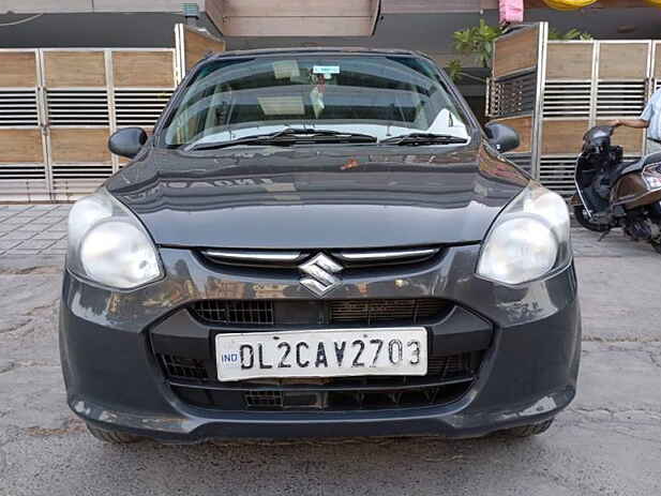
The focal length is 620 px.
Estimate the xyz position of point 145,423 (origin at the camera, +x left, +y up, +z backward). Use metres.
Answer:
(0.48, -0.46, -1.61)

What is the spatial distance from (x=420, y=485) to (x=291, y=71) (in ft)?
6.19

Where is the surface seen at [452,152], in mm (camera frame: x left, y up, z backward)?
(-427, 333, -2159)

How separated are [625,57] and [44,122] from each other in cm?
677

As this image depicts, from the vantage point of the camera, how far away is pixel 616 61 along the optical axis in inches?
271

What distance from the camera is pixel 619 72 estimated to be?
692 cm

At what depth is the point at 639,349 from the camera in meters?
2.98

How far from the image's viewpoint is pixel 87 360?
1630mm

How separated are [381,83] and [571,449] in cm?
170

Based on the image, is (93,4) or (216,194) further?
(93,4)

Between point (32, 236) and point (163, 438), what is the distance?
4732 mm

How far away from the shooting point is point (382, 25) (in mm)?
8050

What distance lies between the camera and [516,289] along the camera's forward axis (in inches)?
63.6

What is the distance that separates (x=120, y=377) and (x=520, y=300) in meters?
1.06

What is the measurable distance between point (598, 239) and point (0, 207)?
6548 mm

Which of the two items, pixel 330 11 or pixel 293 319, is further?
pixel 330 11

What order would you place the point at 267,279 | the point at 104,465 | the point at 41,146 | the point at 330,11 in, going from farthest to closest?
the point at 330,11
the point at 41,146
the point at 104,465
the point at 267,279

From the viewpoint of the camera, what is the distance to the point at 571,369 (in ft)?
5.66

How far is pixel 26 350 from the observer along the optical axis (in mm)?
2958

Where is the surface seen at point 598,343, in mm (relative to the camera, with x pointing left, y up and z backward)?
(-1322, -470, -3058)

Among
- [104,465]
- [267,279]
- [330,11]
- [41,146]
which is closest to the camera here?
[267,279]

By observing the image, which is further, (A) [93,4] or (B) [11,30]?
(B) [11,30]

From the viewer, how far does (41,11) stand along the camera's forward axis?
8.71 meters
